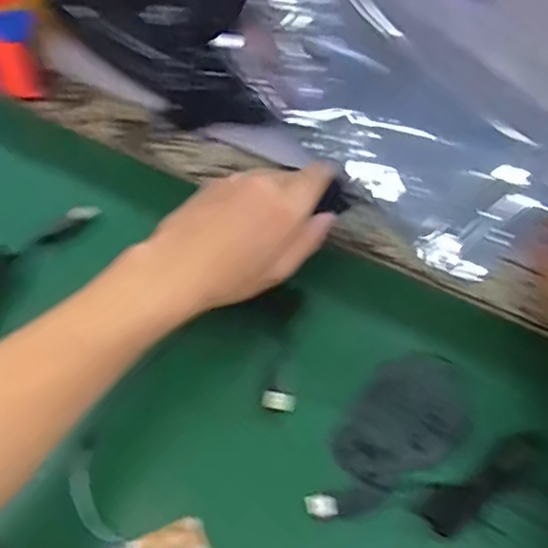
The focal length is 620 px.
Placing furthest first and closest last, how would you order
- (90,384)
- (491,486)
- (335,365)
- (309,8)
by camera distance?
(309,8), (335,365), (491,486), (90,384)

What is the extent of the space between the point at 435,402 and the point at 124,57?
1.449 feet

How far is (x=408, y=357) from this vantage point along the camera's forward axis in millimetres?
467

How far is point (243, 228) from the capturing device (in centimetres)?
39.4

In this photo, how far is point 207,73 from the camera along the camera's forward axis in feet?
1.89

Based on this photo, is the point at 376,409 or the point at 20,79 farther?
the point at 20,79

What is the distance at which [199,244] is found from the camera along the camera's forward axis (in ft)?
1.25

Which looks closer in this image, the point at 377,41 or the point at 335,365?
the point at 335,365

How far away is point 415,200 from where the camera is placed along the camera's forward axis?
524 millimetres

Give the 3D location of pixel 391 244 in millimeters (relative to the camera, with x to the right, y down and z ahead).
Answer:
(99, -25, 522)

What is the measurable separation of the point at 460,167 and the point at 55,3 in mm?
426

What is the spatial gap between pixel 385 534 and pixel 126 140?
0.39 meters

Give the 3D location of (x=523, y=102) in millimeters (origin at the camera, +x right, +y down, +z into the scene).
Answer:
(222, -152, 552)

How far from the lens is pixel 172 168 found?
0.56 meters

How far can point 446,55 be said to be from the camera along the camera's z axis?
21.50 inches

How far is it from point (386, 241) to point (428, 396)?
139 millimetres

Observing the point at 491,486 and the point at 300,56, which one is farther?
the point at 300,56

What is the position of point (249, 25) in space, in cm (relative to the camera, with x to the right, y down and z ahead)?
(-2.1, -21.7, 55.3)

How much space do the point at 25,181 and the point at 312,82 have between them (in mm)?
319

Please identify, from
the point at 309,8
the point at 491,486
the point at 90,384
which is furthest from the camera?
the point at 309,8

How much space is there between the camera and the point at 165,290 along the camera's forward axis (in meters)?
0.37

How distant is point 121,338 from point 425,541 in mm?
249

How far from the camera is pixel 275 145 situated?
1.835ft
